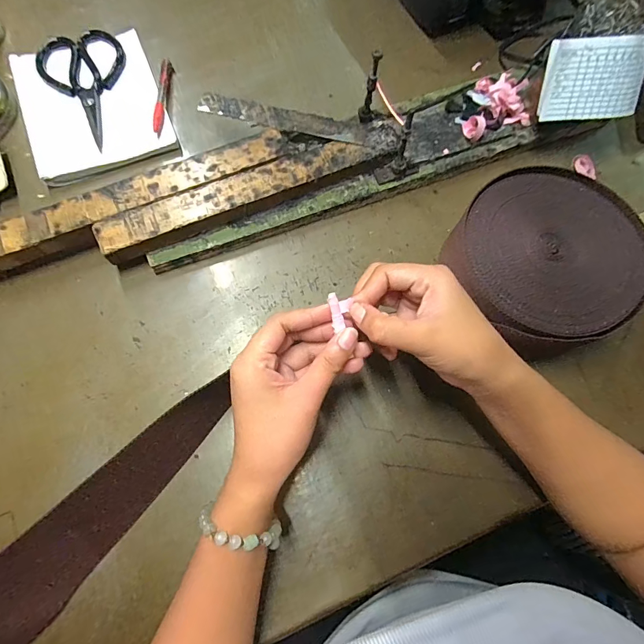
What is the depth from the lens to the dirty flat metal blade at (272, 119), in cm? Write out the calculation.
Edge pixels: (199, 102), (366, 137)
Physical span across the view: about 18.4 cm
Span in the image = sqrt((366 - 199)^2 + (137 - 102)^2) = 171 px
Focal length: about 390 px
Depth = focal length * physical span / span in the image = 390 * 18.4 / 171 = 42.0 cm
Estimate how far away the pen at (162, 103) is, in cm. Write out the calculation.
Edge pixels: (169, 60), (157, 137)
Physical span across the view: about 9.4 cm
Span in the image = sqrt((169 - 157)^2 + (137 - 60)^2) = 78 px
Depth = focal length * physical span / span in the image = 390 * 9.4 / 78 = 47.0 cm
